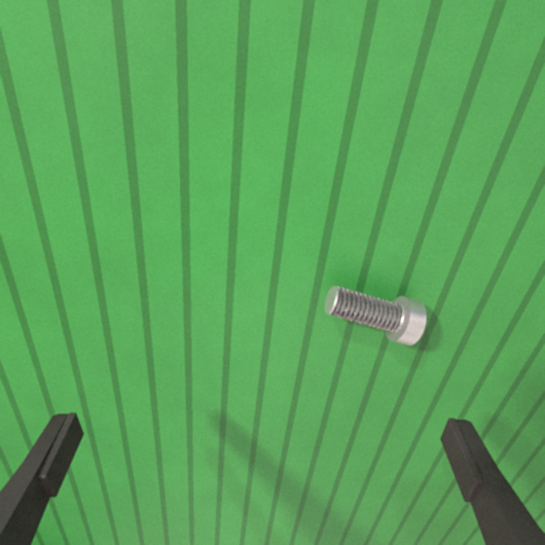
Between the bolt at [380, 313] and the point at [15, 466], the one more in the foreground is the bolt at [380, 313].
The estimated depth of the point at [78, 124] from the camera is one hundred eight millimetres.
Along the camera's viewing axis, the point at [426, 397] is one hundred sixty-nine millimetres out.
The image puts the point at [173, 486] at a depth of two hundred six millimetres.
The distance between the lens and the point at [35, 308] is one hundred forty-three millimetres.
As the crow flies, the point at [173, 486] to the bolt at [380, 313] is one hundred forty-eight millimetres.
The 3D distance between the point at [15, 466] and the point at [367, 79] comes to two hundred twenty-six millimetres.
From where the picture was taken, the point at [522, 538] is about eighty-five millimetres away.
